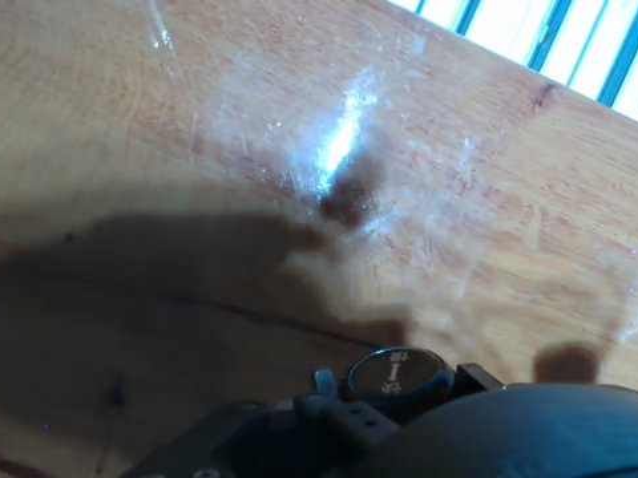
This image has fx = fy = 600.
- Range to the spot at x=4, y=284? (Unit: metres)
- 0.301 metres
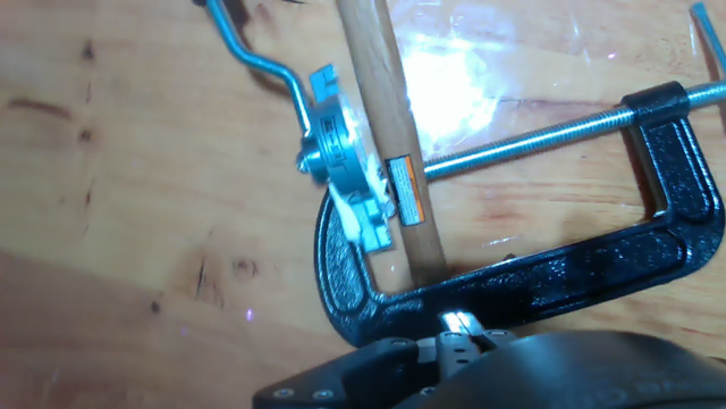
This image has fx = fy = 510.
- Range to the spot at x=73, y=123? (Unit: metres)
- 0.458 metres
